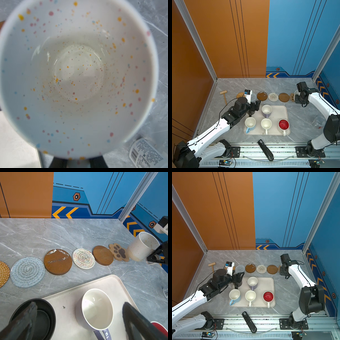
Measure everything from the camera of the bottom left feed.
Q: Relative to the gripper, how far over to the left or right is the black mug @ column 43, row 320?
A: left: 0.096 meters
Q: Relative to the gripper, how far over to the left or right is the speckled cream mug @ column 140, row 246?
A: right: 0.235 meters
Q: Relative to the gripper, how far over to the left or right is the lavender mug @ column 95, row 311?
A: right: 0.053 meters
Q: What advance is still needed to bring the fingertips level with the lavender mug @ column 95, row 311?
A: 0.131 meters
Q: For alignment with the black mug @ column 43, row 320, how much vertical motion in the tool frame does the gripper need?
A: down: 0.176 meters
